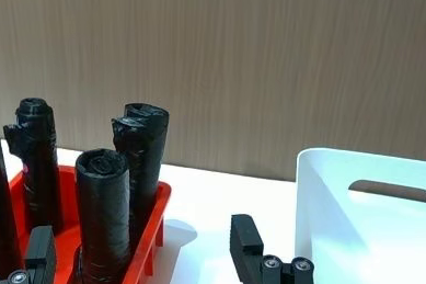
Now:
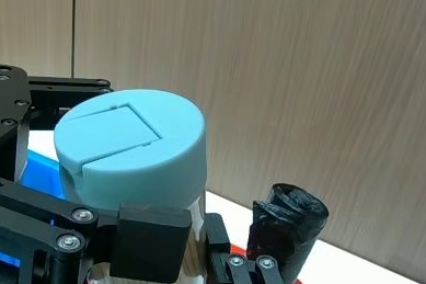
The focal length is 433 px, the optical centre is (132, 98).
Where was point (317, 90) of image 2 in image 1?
[160, 42]
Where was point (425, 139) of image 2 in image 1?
[243, 62]
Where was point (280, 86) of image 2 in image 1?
[132, 46]
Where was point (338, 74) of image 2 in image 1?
[172, 25]
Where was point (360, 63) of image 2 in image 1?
[185, 12]
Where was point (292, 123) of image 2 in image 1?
[149, 75]
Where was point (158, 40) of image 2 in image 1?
[25, 30]
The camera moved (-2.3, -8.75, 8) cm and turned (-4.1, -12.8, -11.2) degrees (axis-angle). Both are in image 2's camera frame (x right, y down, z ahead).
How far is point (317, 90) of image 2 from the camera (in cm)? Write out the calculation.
Same point in image 1: (160, 42)
Lens distortion: small
Without the rotation = (160, 42) rotated by (4.1, 12.8, 11.2) degrees = (275, 24)
Disparity in y = 24 - 90 = -66 px
Pixels from centre = 24 - 98 = -74 px
Depth = (focal length * move down - pixels from centre * move ahead) / disparity = (433 * (-8.75) - (-74) * 8) / (-66) = (-3788.75 - (-592)) / (-66) = -3196.75 / (-66) = 48.4 cm
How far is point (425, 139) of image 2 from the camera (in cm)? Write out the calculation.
Same point in image 1: (243, 62)
Lens distortion: small
Without the rotation = (243, 62) rotated by (4.1, 12.8, 11.2) degrees = (364, 61)
Disparity in y = 61 - 139 = -78 px
Pixels from centre = 61 - 98 = -37 px
Depth = (focal length * move down - pixels from centre * move ahead) / disparity = (433 * (-8.75) - (-37) * 8) / (-78) = (-3788.75 - (-296)) / (-78) = -3492.75 / (-78) = 44.8 cm
